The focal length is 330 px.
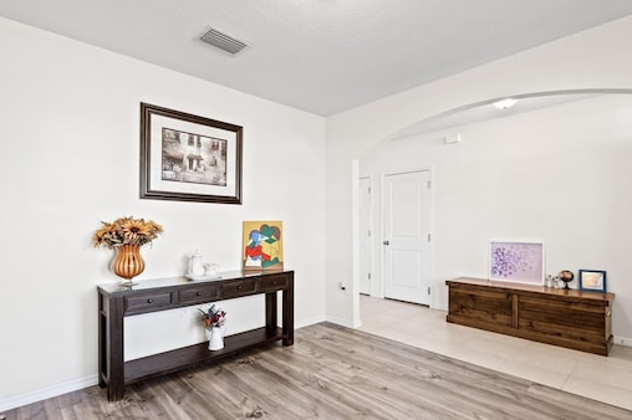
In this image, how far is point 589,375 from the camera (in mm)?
2677

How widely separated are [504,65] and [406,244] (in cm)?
308

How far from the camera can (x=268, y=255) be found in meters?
3.82

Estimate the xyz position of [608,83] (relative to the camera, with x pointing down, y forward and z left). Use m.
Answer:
(-0.90, 2.39, -2.11)

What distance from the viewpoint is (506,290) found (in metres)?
3.77

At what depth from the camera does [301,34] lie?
2.61 metres

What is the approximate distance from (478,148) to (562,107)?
3.37 ft

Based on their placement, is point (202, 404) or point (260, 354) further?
point (260, 354)

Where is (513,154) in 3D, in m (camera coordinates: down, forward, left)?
(-0.71, 4.30, -2.57)

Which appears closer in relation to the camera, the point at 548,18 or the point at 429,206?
the point at 548,18

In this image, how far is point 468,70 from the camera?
123 inches

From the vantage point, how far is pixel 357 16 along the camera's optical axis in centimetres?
238

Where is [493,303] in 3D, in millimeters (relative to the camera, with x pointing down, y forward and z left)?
(1142, 3893, -2144)

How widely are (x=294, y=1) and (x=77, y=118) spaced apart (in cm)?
189

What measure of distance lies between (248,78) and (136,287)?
2.19 m

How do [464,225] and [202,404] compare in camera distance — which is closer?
[202,404]

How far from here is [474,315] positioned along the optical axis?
13.3ft

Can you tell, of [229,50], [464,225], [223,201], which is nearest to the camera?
[229,50]

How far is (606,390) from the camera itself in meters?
2.43

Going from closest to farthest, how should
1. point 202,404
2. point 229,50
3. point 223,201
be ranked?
point 202,404
point 229,50
point 223,201

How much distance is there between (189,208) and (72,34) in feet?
5.17

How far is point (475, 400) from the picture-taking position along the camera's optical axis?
7.62 ft

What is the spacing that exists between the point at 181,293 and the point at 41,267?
0.98m
